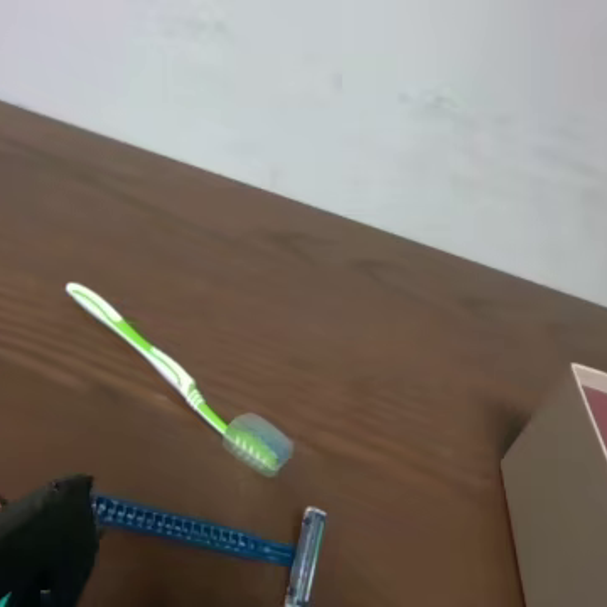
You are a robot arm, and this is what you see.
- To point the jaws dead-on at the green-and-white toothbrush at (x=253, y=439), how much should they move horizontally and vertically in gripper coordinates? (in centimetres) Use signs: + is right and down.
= (-5.0, 12.4)
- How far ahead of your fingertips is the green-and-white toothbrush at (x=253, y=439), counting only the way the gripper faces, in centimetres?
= 16.3
